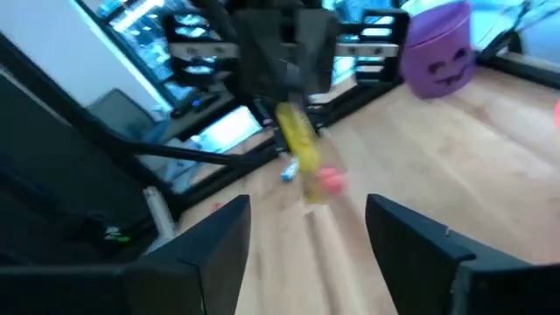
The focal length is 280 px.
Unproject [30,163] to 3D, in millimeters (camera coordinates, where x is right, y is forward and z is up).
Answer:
(-581, 639, -13)

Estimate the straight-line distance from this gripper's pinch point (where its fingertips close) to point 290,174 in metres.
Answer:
0.472

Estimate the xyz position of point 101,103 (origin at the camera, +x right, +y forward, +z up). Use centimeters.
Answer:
(-202.0, 308.2, 59.0)

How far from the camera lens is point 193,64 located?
0.738ft

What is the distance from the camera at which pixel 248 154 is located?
0.721 metres

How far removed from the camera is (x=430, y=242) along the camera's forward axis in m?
0.068

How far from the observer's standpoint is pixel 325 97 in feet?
2.497

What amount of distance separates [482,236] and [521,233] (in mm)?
35

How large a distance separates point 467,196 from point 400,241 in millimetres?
338

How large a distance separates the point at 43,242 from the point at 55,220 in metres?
0.054

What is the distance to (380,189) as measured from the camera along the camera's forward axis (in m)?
0.440

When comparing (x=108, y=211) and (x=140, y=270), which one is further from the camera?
(x=108, y=211)

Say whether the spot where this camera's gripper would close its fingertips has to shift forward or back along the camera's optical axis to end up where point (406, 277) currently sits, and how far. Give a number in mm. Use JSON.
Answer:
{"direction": "back", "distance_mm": 31}

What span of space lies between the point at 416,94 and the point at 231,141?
1.858ft

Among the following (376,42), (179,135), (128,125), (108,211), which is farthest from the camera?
(128,125)

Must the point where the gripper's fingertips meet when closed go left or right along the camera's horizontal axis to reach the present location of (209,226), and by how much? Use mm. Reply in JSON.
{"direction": "left", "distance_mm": 31}

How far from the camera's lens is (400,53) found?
0.217 meters

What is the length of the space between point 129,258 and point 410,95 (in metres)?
0.780

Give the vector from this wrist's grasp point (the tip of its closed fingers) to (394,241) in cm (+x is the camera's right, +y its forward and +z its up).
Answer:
(2.2, -2.5, -0.6)

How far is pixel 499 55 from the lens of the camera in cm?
49.1

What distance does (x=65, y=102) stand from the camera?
560 millimetres

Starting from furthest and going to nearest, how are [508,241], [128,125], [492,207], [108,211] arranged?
[128,125], [108,211], [492,207], [508,241]

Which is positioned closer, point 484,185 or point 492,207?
point 492,207

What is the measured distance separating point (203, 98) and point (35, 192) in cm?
63.8

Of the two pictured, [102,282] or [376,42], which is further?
[376,42]

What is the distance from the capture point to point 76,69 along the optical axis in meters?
3.069

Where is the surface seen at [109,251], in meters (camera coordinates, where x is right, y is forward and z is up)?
(-0.487, 0.780, -0.261)
